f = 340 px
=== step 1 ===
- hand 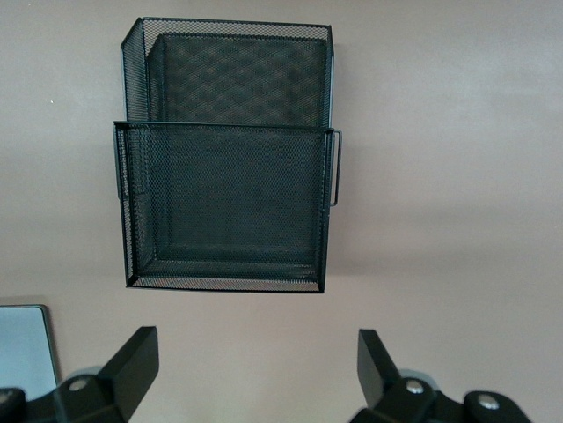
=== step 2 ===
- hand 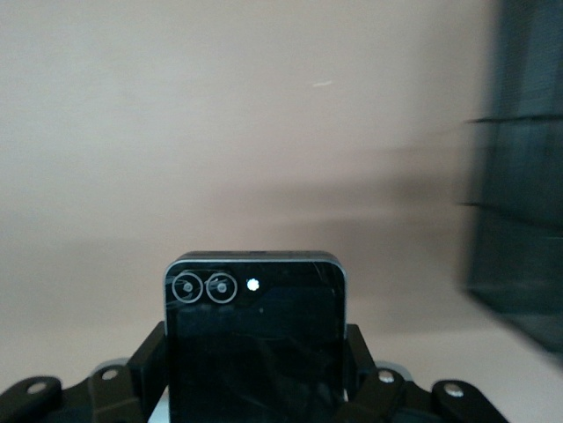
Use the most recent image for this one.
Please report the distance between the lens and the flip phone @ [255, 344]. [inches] Looks like 5.5 inches.
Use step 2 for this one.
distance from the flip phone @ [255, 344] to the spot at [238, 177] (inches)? I get 8.9 inches.
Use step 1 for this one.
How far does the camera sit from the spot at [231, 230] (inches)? Roughly 21.6 inches.
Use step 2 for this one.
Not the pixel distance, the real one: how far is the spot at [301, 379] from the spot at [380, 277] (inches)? approx 10.3 inches
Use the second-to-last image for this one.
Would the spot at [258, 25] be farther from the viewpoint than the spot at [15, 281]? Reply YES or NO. NO.
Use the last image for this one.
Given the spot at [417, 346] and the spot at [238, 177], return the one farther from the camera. the spot at [417, 346]
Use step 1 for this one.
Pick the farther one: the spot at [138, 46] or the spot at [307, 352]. Farther: the spot at [307, 352]
